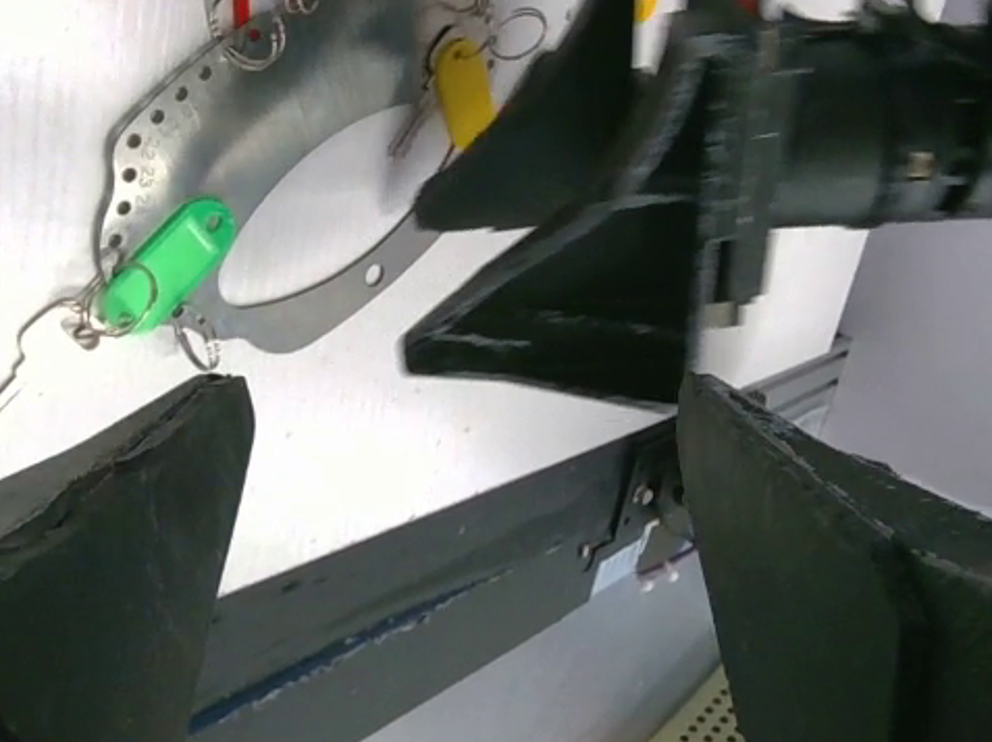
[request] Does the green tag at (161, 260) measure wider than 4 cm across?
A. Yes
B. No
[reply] B
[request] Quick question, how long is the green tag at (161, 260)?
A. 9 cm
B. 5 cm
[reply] B
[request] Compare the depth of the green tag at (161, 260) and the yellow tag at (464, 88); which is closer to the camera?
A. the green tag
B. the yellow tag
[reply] A
